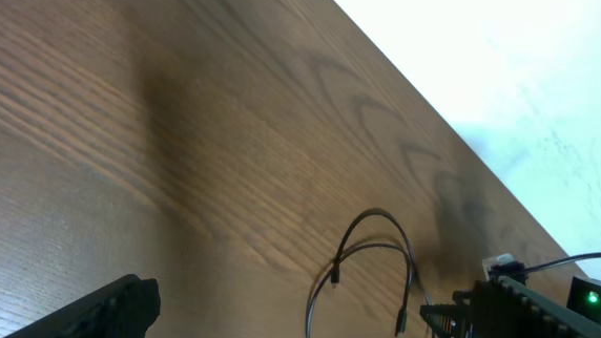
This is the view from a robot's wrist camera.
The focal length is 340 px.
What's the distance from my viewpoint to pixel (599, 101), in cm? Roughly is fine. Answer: That's 42 cm.
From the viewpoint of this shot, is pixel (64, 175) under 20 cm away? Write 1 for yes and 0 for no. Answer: 0
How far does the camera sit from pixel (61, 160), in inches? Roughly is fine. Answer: The depth is 12 in.
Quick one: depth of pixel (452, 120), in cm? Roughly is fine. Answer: Close to 59 cm.
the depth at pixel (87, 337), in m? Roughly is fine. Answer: 0.07 m.
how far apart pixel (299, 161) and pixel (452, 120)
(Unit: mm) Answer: About 320 mm apart.
